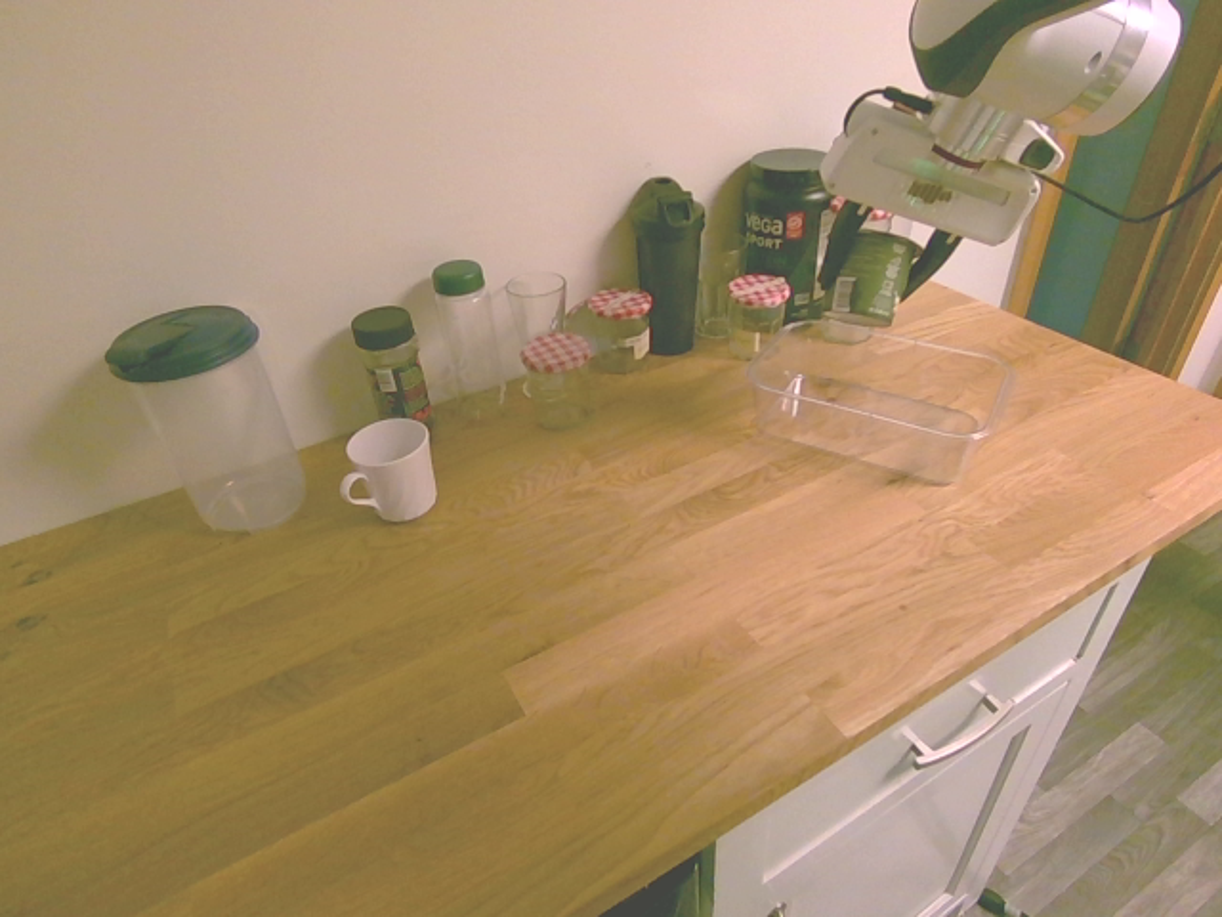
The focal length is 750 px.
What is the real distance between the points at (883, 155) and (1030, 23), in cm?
20.5
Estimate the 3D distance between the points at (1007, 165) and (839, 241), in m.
0.155
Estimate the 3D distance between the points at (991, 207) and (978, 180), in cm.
3.2
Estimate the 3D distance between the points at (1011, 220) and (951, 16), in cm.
26.9
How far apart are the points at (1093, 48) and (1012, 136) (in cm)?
13.6
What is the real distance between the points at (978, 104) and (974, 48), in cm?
14.1
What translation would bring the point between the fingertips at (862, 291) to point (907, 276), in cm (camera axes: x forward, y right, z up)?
-1.4, 4.3, 1.3
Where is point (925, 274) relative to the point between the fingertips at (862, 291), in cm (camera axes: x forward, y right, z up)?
-2.8, 5.4, 1.1
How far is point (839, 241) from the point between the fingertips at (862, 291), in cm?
6.7
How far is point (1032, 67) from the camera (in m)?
0.502
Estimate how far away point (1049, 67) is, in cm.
50.2
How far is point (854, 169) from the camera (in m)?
0.672
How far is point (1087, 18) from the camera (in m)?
0.486
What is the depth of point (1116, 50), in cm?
49.6
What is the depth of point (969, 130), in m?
0.626
